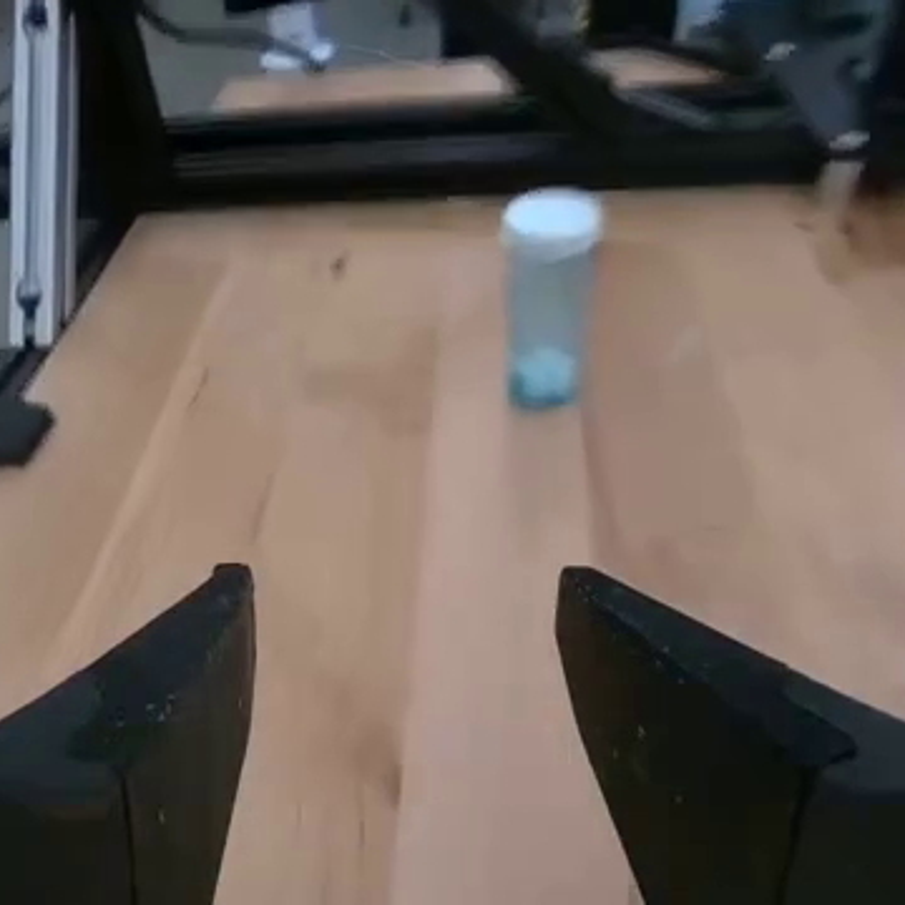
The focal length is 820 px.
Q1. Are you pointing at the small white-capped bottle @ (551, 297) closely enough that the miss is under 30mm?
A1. No

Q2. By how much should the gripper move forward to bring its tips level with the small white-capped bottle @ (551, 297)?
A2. ~0.137m

